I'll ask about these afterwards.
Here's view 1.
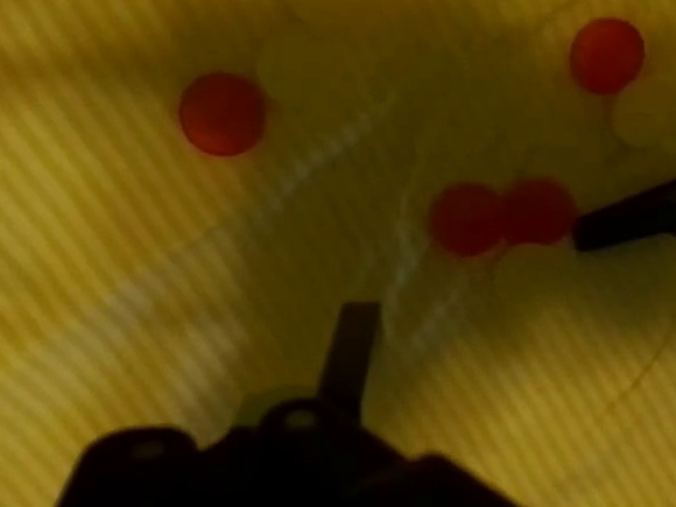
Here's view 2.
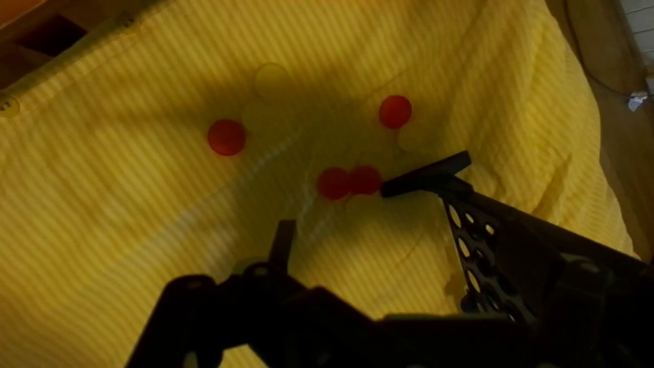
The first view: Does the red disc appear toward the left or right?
left
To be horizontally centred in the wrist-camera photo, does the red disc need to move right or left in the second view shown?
right
